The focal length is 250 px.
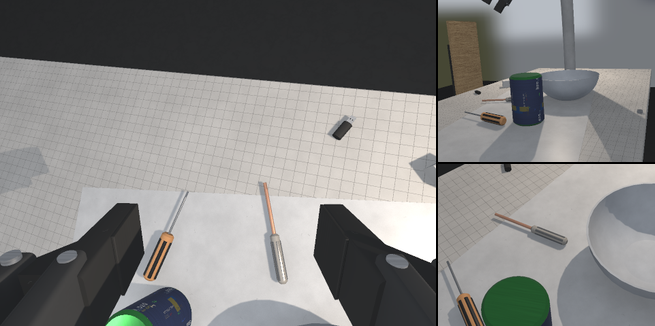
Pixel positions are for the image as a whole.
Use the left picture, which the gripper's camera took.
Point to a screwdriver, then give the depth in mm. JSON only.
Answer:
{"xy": [275, 245], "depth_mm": 345}

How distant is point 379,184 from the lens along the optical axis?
1.123 feet

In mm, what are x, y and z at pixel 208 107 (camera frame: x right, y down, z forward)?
(-16, -96, 434)

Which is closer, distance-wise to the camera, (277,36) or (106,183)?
(106,183)

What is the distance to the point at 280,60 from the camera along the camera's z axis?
57.23 inches

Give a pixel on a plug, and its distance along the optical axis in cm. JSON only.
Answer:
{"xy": [343, 128], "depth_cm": 35.9}

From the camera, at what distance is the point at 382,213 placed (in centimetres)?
33.3

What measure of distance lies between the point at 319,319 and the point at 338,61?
1.39 m

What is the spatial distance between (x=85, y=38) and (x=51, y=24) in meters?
0.41

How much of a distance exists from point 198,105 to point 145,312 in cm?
31.7

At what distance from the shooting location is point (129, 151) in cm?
45.5

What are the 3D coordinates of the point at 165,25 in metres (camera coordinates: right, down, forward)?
(-0.364, -0.951, 1.729)

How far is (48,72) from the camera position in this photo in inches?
21.73

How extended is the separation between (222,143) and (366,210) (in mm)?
227

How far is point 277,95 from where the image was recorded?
0.41m

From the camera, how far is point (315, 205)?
1.168 feet

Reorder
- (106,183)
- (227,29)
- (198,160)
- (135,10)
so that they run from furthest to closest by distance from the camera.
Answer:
(135,10)
(227,29)
(106,183)
(198,160)

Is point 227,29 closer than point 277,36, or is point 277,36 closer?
point 277,36

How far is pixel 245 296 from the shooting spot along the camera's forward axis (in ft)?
1.16
